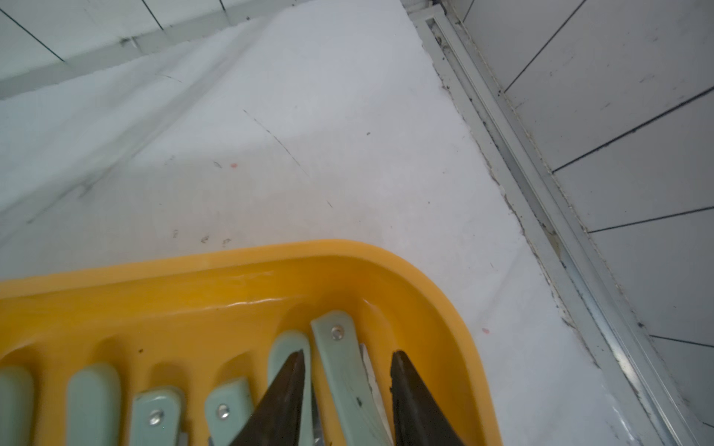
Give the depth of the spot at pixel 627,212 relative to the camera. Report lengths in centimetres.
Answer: Roughly 17.2 cm from the viewpoint.
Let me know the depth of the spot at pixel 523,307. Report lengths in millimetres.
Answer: The spot at pixel 523,307 sits about 150 mm away.
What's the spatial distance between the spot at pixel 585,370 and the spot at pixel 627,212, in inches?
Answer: It comes to 4.2 in.
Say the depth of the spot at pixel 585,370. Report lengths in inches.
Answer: The depth is 5.7 in.
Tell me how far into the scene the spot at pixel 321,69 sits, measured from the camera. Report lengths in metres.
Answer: About 0.181 m from the camera.
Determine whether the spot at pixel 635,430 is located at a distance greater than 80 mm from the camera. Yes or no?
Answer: Yes
